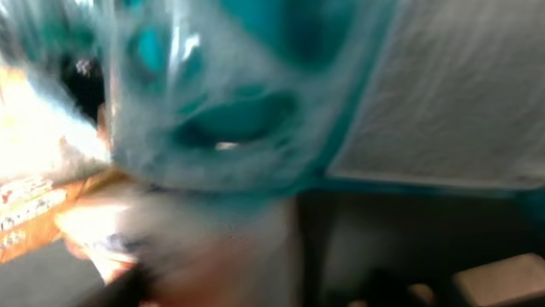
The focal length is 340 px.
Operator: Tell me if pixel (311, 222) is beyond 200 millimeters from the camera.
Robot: No.
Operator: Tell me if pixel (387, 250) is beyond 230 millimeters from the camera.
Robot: No.
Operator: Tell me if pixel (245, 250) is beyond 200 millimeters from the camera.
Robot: No.
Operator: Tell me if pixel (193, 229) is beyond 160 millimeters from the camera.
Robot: No.
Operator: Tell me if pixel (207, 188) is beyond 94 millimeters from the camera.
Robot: No.
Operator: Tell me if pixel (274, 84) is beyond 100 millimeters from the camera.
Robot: No.
